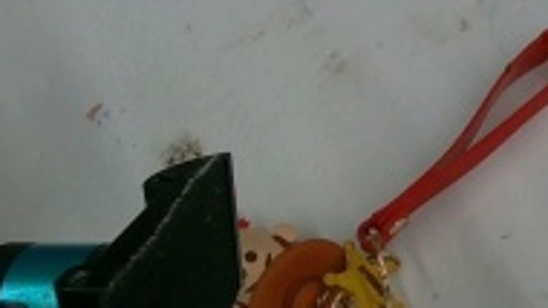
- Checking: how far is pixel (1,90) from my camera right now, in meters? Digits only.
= 0.317
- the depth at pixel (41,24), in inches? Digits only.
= 12.9
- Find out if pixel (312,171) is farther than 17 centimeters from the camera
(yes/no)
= yes
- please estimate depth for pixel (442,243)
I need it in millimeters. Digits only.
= 211
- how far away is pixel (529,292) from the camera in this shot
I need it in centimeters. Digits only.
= 19.4
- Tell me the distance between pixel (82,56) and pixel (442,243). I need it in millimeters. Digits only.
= 190
